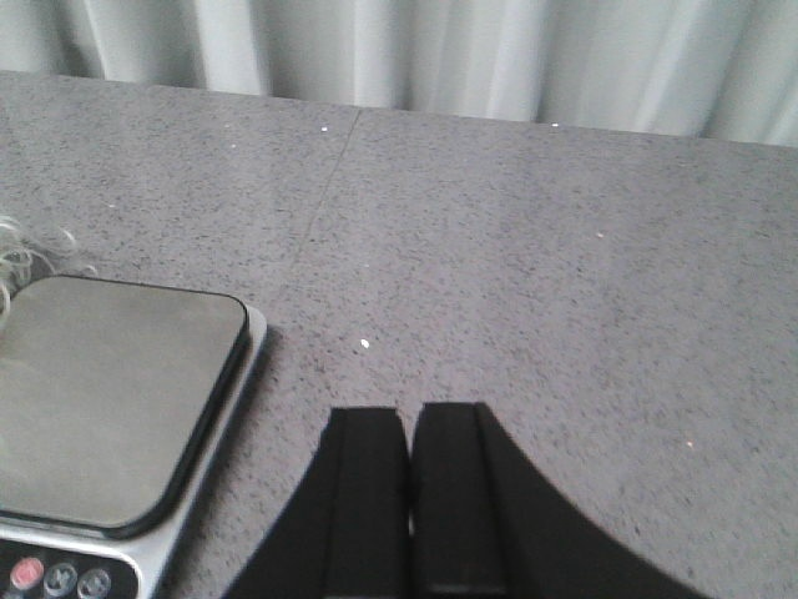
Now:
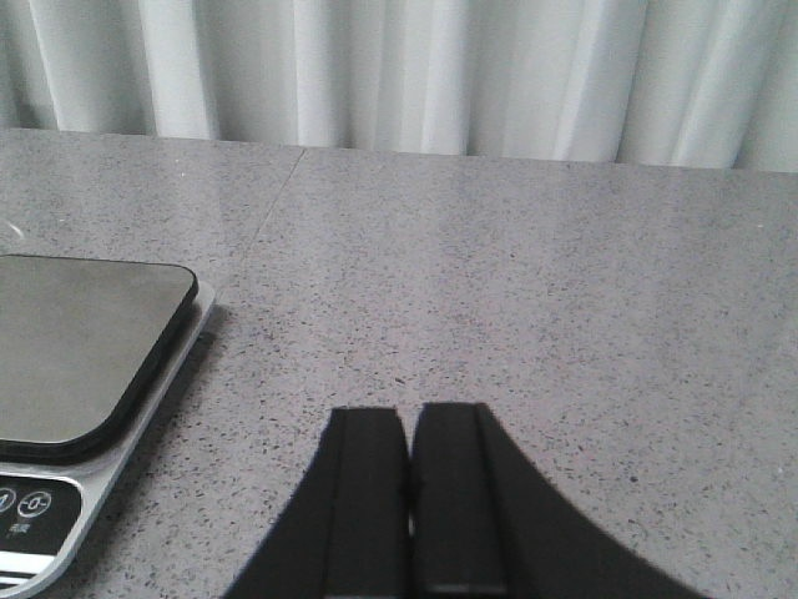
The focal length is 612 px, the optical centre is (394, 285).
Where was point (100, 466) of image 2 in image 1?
[156, 541]
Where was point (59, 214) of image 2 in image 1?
[109, 197]
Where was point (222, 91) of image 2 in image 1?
[274, 44]
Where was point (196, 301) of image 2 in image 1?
[248, 334]
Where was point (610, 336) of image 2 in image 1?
[679, 386]
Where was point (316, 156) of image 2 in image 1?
[372, 122]
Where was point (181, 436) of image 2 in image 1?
[232, 490]
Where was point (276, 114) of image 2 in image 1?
[330, 67]
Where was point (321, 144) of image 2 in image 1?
[377, 103]
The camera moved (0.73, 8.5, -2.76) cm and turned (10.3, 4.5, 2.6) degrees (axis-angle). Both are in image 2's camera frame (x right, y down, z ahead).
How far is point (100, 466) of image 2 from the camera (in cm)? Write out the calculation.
Same point in image 1: (156, 541)
Lens distortion: small
With the camera's turn undone = (156, 541) rotated by (-10.3, -4.5, -2.6) degrees = (87, 709)
Shift in y = 709 - 466 = 243 px
Pixels from centre = 709 - 285 = 424 px
Depth = (focal length * move down - pixels from centre * move ahead) / shift = (612 * 8.5 - 424 * (-2.76)) / 243 = (5202 - (-1170.24)) / 243 = 6372.24 / 243 = 26.2 cm
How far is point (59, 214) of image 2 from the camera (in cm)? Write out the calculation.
Same point in image 1: (109, 197)
Lens distortion: small
With the camera's turn undone = (109, 197) rotated by (-10.3, -4.5, -2.6) degrees = (49, 321)
Shift in y = 321 - 214 = 107 px
Pixels from centre = 321 - 285 = 36 px
Depth = (focal length * move down - pixels from centre * move ahead) / shift = (612 * 8.5 - 36 * (-2.76)) / 107 = (5202 - (-99.36)) / 107 = 5301.36 / 107 = 49.5 cm
